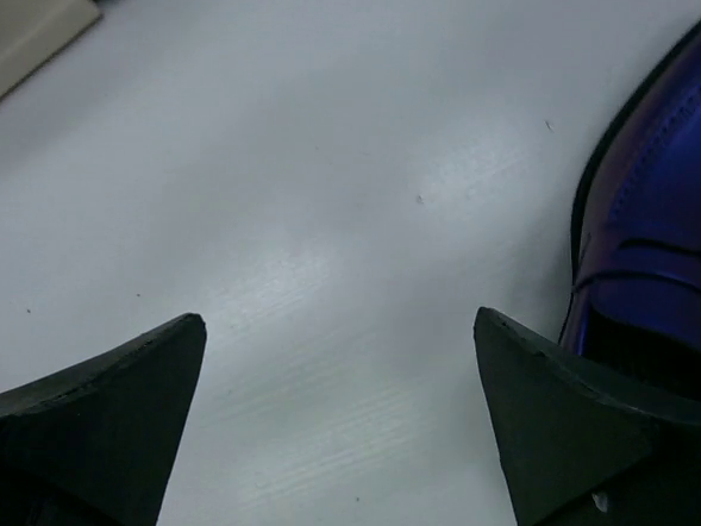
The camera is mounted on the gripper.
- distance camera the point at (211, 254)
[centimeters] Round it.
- 33 centimeters, roughly.
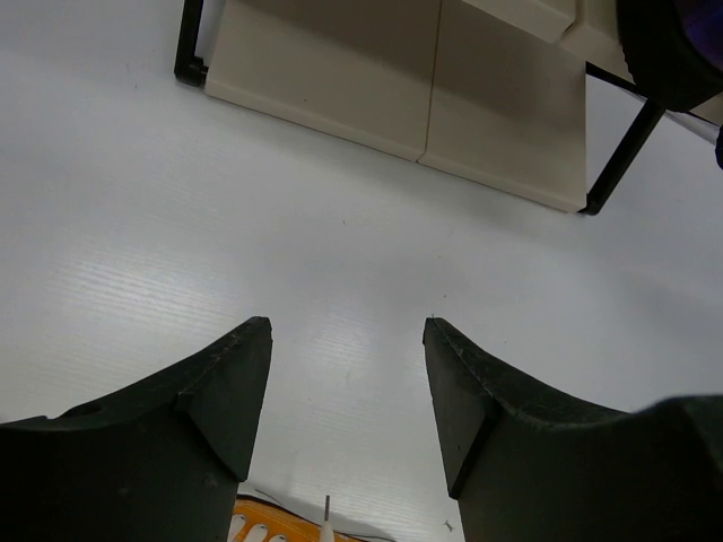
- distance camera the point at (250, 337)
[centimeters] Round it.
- 12 centimeters, roughly.
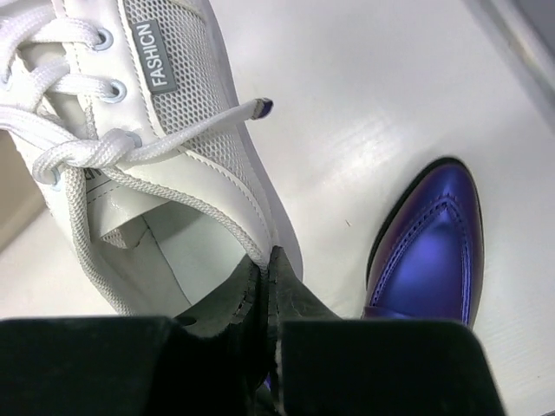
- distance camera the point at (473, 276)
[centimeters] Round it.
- 28 centimeters, roughly.
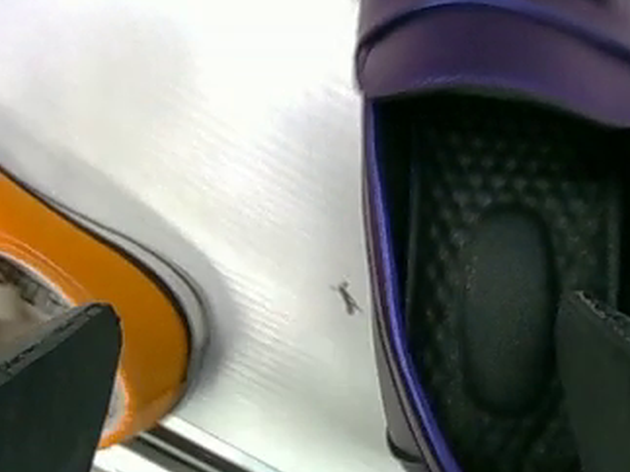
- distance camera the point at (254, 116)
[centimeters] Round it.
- 28 centimeters, roughly.
